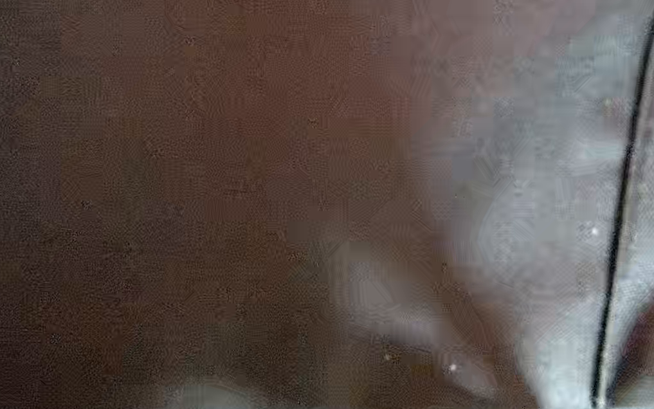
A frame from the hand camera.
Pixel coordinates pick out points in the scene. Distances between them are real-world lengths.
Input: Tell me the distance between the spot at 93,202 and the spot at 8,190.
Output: Roughly 10 millimetres in a straight line.
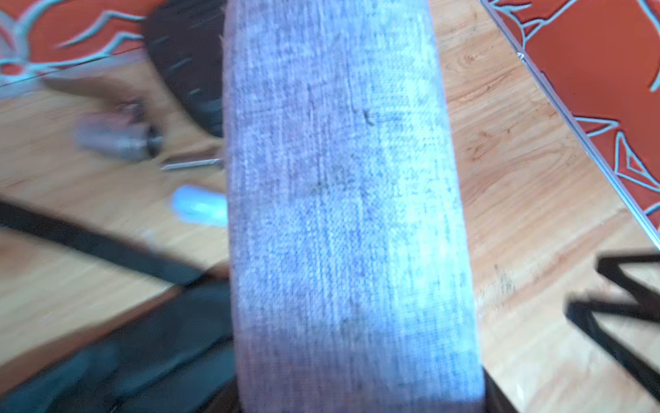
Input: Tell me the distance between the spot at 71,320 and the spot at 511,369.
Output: Roughly 441 millimetres in a straight line.
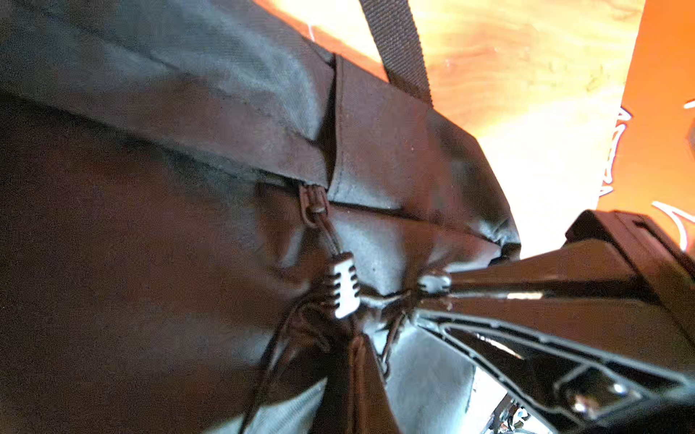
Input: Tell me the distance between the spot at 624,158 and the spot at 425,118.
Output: Roughly 596 millimetres in a straight line.
